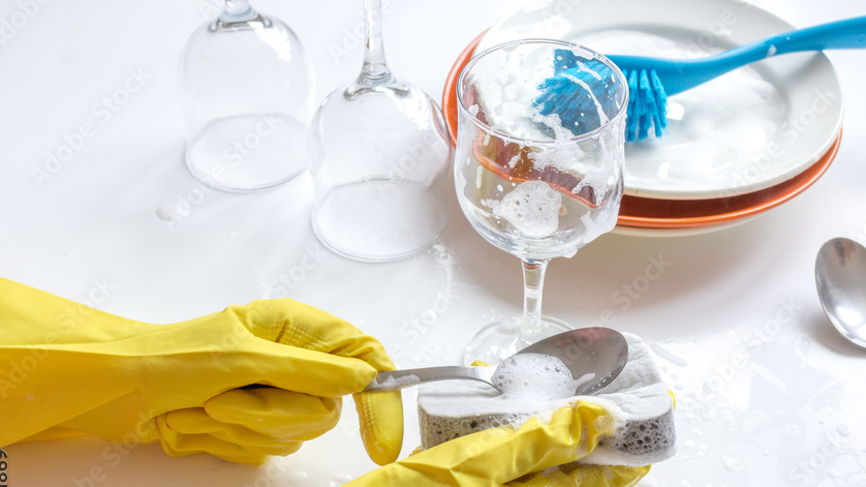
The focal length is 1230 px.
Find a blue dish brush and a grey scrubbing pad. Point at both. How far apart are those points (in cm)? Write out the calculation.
Blue dish brush: pixel (714, 66), depth ≈ 67.0 cm
Grey scrubbing pad: pixel (617, 397), depth ≈ 50.1 cm
Gap across the image ≈ 18.7 cm
Depth gap = 67.0 - 50.1 = 16.9 cm
Distance = √(gap across the image² + depth gap²) = √(18.7² + 16.9²) = 25.2 cm
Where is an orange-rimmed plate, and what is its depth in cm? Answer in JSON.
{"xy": [671, 208], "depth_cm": 61.7}
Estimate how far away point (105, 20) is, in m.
0.783
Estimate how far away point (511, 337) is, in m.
0.596
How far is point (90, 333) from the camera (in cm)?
52.8
